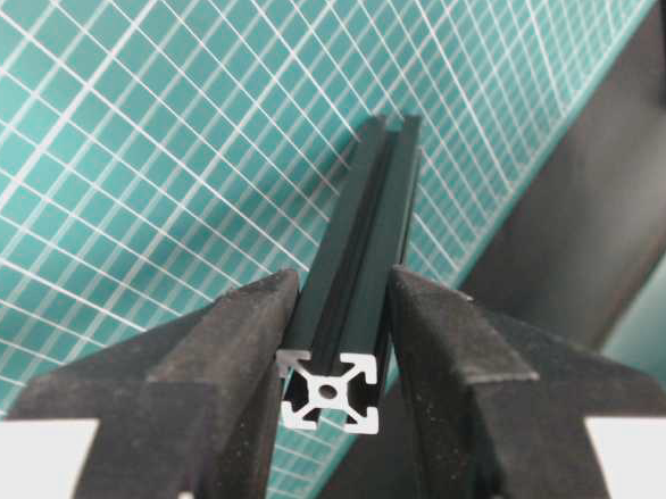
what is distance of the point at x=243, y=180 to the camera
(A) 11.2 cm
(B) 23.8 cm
(B)

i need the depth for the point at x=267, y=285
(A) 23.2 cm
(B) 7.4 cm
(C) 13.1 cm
(C)

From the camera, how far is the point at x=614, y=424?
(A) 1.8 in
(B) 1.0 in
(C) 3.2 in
(C)

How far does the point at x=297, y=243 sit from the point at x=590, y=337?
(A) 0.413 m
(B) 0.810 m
(A)

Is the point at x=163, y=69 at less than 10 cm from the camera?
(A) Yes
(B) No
(B)

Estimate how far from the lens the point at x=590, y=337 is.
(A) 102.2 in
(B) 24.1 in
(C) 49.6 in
(B)

